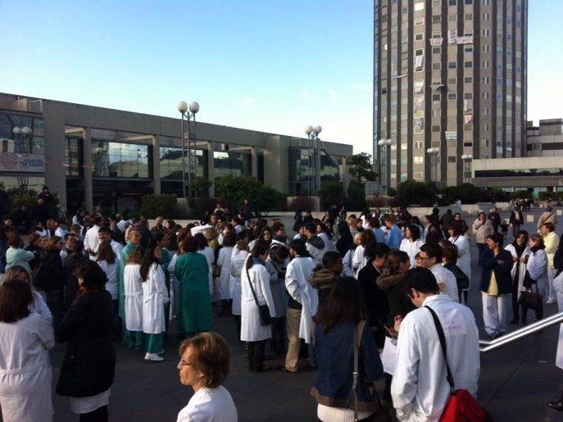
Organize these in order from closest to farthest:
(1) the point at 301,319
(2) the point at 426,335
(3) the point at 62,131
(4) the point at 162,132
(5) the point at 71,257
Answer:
(2) the point at 426,335 → (1) the point at 301,319 → (5) the point at 71,257 → (3) the point at 62,131 → (4) the point at 162,132

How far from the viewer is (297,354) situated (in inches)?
258

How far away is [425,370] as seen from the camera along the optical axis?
315cm

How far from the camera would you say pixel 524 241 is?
29.5ft

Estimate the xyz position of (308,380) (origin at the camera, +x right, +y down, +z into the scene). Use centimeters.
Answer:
(33, 205, 625)

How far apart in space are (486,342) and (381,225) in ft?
33.3

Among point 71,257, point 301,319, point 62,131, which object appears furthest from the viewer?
point 62,131

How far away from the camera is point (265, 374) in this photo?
6.52 meters

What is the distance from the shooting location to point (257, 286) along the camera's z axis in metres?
6.53

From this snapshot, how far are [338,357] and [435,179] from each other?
73167 millimetres

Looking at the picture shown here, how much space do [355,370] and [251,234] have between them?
24.4 feet

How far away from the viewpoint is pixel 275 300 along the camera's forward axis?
7.05m

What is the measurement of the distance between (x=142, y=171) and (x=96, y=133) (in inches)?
226

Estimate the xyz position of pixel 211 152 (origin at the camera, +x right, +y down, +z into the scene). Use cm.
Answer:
(-748, -625, 5549)

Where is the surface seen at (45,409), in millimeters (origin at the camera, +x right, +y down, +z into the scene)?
(-1833, 1540, 4010)

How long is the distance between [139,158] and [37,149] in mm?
11774

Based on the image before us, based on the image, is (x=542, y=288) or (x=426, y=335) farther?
(x=542, y=288)

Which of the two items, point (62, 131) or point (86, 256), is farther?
point (62, 131)

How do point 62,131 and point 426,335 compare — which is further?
point 62,131

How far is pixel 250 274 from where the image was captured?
6.55 m

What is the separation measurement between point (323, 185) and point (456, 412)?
121 feet

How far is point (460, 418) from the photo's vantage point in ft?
9.57

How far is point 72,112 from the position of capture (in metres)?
42.1
